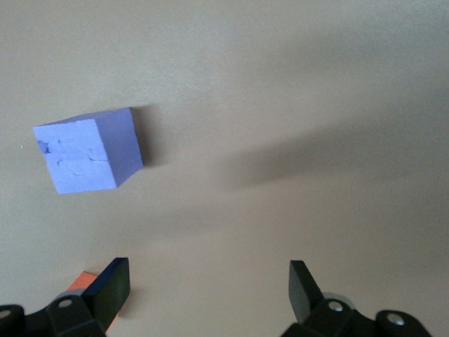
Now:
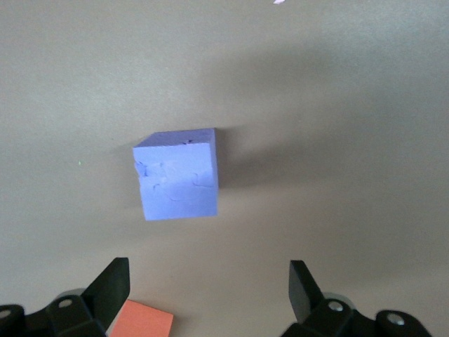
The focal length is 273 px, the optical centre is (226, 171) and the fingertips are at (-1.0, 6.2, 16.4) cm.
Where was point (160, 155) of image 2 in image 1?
[56, 133]
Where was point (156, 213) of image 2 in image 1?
[65, 187]
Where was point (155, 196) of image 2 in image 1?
[60, 171]
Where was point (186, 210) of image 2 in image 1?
[89, 183]
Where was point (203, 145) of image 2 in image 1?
[91, 121]
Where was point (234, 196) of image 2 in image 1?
[159, 171]
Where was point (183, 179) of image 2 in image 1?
[80, 155]
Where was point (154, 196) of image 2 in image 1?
[60, 171]
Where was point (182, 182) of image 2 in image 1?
[81, 158]
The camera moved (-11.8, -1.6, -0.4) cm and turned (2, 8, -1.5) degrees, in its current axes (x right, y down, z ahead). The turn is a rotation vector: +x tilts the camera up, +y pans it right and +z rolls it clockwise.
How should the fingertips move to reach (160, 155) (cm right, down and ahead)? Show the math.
Same point in image 1: (56, 133)
Lens distortion: small
With the camera's turn undone = (56, 133) rotated by (-2, -8, 1.5) degrees = (0, 134)
Shift in x = 0 - 160 = -160 px
Pixels from centre = 0 - 226 = -226 px
Depth = (focal length · move right - pixels from centre · move ahead) / shift = (273 · (-11.8) - (-226) · (-0.4)) / (-160) = (-3221.4 - 90.4) / (-160) = -3311.8 / (-160) = 20.7 cm
Right of the camera = (x - centre x) · depth / focal length = (160 - 226) · 20.7 / 273 = -5.0 cm
Down from the camera = (y - centre y) · depth / focal length = (155 - 171) · 20.7 / 273 = -1.2 cm
From the fingertips = (right, down, depth) - fingertips = (-5.0, -1.2, 20.7) - (-1.0, 6.2, 16.4) = (-4.0, -7.4, 4.3) cm
Would closing now pinch that exact spot? no
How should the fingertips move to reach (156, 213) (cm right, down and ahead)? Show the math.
Same point in image 1: (65, 187)
Lens distortion: small
With the camera's turn undone = (65, 187) rotated by (-2, -8, 1.5) degrees = (8, 194)
Shift in x = 8 - 156 = -148 px
Pixels from centre = 8 - 226 = -218 px
Depth = (focal length · move right - pixels from centre · move ahead) / shift = (273 · (-11.8) - (-218) · (-0.4)) / (-148) = (-3221.4 - 87.2) / (-148) = -3308.6 / (-148) = 22.4 cm
Right of the camera = (x - centre x) · depth / focal length = (156 - 226) · 22.4 / 273 = -5.7 cm
Down from the camera = (y - centre y) · depth / focal length = (213 - 171) · 22.4 / 273 = 3.4 cm
From the fingertips = (right, down, depth) - fingertips = (-5.7, 3.4, 22.4) - (-1.0, 6.2, 16.4) = (-4.7, -2.8, 6.0) cm
Would closing now pinch that exact spot? no
